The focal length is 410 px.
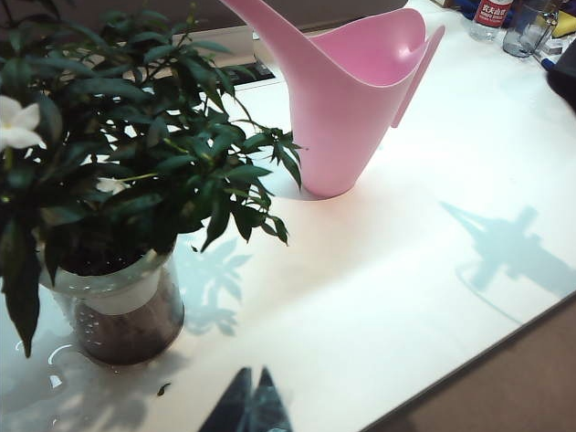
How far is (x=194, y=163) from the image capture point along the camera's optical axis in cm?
18.5

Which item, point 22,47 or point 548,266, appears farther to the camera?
point 548,266

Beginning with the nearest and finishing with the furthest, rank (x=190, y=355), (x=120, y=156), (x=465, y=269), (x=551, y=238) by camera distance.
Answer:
(x=120, y=156) → (x=190, y=355) → (x=465, y=269) → (x=551, y=238)

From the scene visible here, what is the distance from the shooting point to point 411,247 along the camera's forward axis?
0.54 meters

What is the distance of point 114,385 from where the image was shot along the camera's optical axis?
0.39 metres

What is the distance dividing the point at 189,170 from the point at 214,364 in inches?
11.19

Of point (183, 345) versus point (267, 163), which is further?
point (267, 163)

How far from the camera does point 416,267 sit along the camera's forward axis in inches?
20.26

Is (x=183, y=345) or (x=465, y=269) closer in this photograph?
(x=183, y=345)

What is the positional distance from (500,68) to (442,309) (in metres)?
0.66

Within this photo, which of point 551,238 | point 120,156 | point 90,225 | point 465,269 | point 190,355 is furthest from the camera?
point 551,238

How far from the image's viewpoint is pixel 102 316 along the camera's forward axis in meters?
0.35

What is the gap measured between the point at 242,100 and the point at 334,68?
35.9 centimetres

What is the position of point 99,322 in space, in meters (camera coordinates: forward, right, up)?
(0.354, -0.159, -0.090)

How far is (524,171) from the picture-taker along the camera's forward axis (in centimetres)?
66.4

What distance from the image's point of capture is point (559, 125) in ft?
2.51

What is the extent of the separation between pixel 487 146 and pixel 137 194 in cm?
66.9

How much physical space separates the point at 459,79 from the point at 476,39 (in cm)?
21.9

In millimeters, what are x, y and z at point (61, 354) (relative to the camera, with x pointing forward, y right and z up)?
(406, -218, -134)

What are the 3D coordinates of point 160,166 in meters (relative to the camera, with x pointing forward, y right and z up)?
(0.183, -0.056, 0.022)

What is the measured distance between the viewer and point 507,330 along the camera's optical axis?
0.47 meters

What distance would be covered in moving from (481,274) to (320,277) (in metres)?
0.20

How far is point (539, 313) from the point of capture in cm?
48.6
